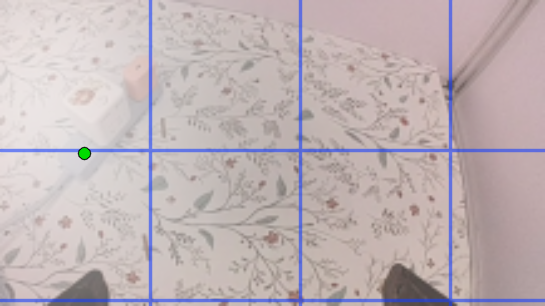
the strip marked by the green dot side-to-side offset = left: 19 cm
